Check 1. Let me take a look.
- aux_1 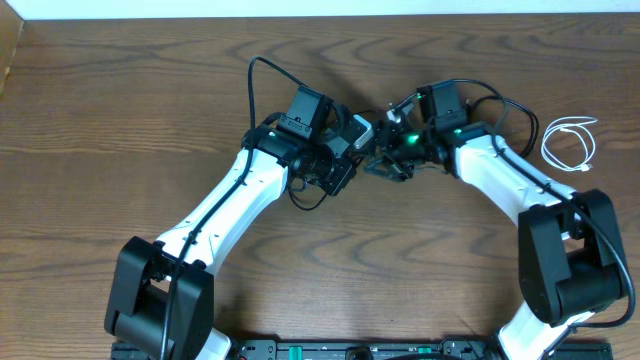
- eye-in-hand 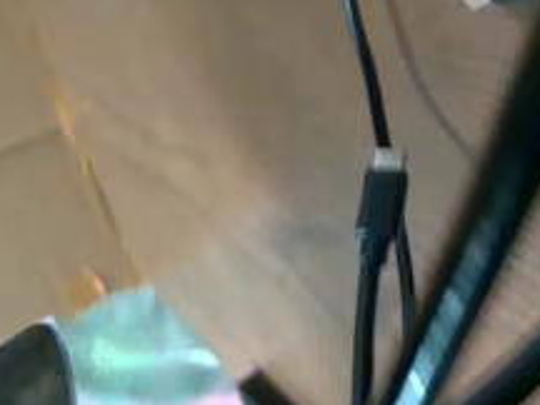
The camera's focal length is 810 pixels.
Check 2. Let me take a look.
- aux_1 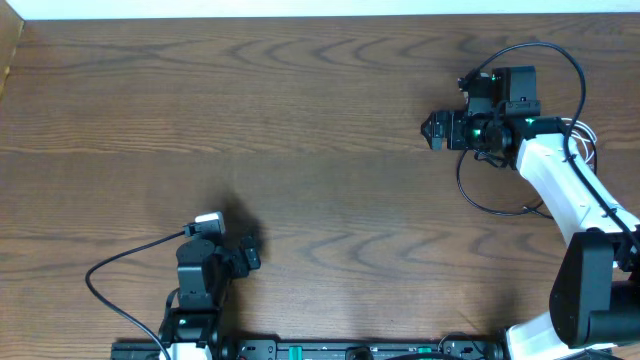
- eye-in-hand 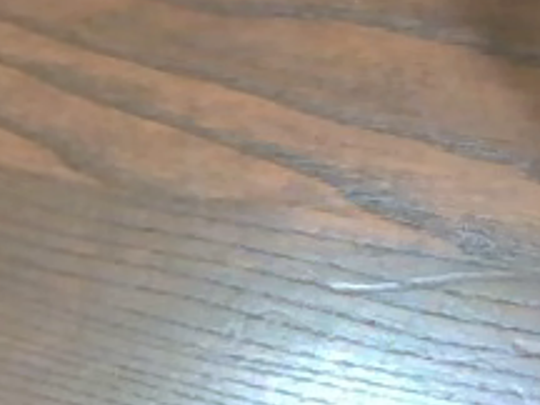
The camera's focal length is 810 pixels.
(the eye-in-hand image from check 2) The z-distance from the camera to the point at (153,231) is twenty-three centimetres.
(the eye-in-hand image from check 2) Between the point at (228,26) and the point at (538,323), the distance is eleven centimetres.
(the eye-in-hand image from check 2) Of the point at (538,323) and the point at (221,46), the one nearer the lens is the point at (538,323).
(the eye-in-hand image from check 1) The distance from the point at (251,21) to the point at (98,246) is sixty-seven centimetres.
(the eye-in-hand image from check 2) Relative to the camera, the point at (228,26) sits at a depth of twenty-two centimetres.
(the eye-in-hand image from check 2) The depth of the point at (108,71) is twenty-three centimetres.
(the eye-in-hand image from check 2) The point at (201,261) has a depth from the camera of twenty-two centimetres.
